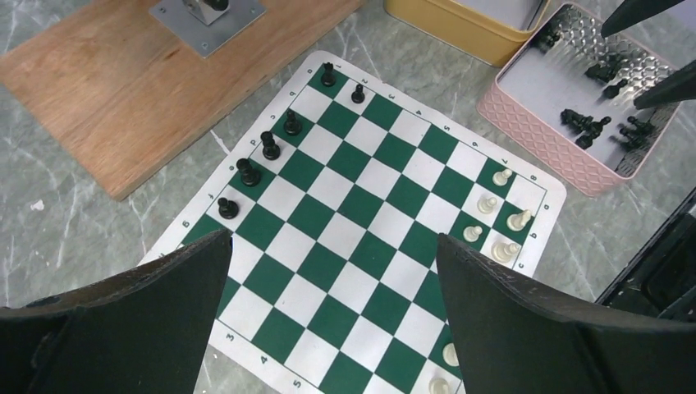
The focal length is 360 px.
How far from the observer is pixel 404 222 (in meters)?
0.37

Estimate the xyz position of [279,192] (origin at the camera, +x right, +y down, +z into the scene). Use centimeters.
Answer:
(-7.0, -0.7, 37.0)

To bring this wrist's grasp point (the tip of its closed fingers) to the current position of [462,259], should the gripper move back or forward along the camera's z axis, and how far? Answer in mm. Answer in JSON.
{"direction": "back", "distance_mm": 34}

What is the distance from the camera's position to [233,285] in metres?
0.34

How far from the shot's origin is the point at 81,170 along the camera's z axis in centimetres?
36.4

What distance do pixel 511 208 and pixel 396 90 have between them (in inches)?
7.37

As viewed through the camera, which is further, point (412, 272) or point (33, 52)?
point (33, 52)

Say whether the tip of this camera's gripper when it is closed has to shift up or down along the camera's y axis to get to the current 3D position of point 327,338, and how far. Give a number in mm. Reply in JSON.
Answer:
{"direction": "down", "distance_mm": 112}

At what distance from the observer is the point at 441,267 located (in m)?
0.14

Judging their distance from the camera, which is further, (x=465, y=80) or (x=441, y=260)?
(x=465, y=80)

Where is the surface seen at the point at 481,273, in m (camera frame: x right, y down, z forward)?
(0.038, 0.021, 0.099)

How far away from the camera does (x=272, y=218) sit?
36.1 cm

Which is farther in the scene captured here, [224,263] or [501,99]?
[501,99]

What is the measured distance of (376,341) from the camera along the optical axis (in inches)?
13.01

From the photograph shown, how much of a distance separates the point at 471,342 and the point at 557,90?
43.4 centimetres

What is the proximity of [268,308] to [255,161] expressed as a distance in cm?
15.2

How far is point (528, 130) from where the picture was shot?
0.38 metres

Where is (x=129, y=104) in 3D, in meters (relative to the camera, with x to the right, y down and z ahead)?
(-0.234, -0.102, 0.378)

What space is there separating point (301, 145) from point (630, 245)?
37.4 centimetres

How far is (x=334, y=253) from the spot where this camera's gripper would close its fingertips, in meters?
0.21

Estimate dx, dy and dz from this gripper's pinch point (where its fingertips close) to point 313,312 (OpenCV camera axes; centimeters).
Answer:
(-2.5, 8.9, 18.6)

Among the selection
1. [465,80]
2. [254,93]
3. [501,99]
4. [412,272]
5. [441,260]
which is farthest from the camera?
[465,80]

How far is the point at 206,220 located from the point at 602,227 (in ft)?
1.38

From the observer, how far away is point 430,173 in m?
0.39

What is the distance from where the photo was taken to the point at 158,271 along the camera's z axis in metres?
0.10

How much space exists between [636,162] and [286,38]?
41.1 cm

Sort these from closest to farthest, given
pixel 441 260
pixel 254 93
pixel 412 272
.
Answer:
pixel 441 260, pixel 412 272, pixel 254 93
